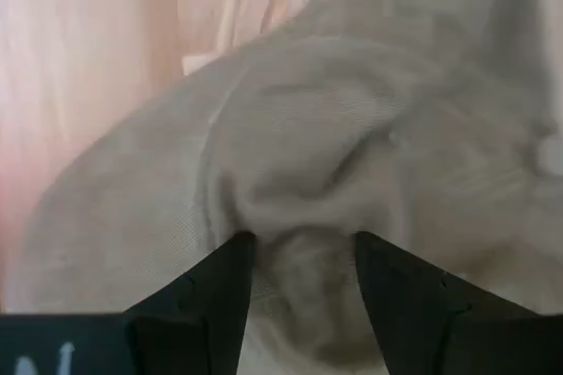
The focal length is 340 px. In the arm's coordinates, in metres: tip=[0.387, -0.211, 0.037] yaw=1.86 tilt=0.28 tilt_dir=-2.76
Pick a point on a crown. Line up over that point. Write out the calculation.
Crown: pixel (298, 244)
Where the gripper would land: (304, 240)
Error right in the image ≈ -0.002 m
Error up in the image ≈ -0.002 m
Image right, in the arm's axes = (cos(yaw), sin(yaw)) = (cos(1.86), sin(1.86)) = (-0.285, 0.958)
Image up, in the arm's axes = (-sin(yaw), cos(yaw)) = (-0.958, -0.285)
Move = error right * image right + error up * image up = -0.002 * (-0.285, 0.958) + (-0.002) * (-0.958, -0.285) = (0.002, -0.001) m
Goal = tip + move = (0.387, -0.211) + (0.002, -0.001) = (0.389, -0.212) m
Length of the move = sqrt(0.002^2 + (-0.001)^2) = 0.002 m
Lined up before moving (within 0.02 m)? 0.002 < 0.02, so yes
